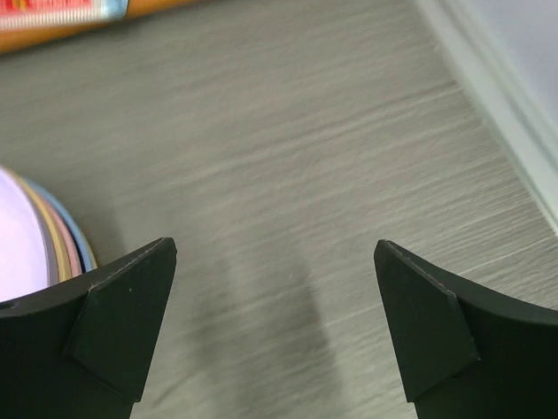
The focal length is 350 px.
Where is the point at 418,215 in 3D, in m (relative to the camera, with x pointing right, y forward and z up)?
(0.100, 0.248, -0.004)

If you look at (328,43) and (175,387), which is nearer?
(175,387)

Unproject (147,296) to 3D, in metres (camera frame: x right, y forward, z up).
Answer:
(-0.046, 0.121, -0.030)

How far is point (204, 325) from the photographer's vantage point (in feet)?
0.732

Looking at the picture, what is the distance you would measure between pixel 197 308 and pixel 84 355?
0.482ft

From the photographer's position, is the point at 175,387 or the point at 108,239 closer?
the point at 175,387

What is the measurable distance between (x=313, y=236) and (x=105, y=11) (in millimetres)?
242

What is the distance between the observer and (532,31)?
0.991ft

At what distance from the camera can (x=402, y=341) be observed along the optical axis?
0.119 metres

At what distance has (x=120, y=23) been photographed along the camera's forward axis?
0.309 m

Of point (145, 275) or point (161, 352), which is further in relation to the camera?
point (161, 352)

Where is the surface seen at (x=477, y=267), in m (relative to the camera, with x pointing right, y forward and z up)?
(0.136, 0.236, -0.040)

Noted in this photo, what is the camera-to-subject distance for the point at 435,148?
0.875ft

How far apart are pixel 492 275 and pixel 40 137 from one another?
350 millimetres

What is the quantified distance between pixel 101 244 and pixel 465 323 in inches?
9.14

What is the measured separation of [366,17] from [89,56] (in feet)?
0.808

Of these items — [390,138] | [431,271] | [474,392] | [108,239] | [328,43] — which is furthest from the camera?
[328,43]

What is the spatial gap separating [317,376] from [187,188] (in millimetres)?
155

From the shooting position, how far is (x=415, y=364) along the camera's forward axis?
0.354 ft

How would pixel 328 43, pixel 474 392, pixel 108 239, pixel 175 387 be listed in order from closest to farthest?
pixel 474 392, pixel 175 387, pixel 108 239, pixel 328 43

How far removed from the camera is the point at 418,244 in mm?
241

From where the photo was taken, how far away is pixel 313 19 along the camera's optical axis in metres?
0.310

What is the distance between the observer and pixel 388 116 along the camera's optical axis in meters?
0.276
